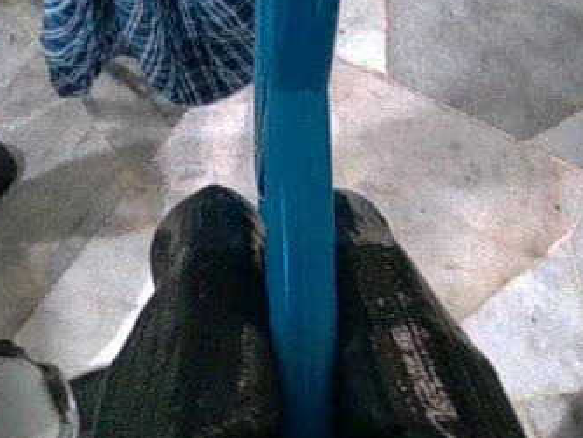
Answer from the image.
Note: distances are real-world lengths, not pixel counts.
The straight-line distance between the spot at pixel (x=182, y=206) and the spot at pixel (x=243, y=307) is 2.6 centimetres.
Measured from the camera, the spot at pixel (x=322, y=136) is 7.1 centimetres away.
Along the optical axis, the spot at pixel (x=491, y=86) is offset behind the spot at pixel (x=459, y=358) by 80.6 centimetres.
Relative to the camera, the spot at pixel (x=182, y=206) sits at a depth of 9.0 centimetres.
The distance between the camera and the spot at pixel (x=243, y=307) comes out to 6.7 centimetres.
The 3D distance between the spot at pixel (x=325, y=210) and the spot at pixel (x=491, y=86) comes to 85.2 centimetres.
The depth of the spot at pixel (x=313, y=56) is 7.0 centimetres.
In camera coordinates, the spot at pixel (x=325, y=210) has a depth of 6.9 centimetres.
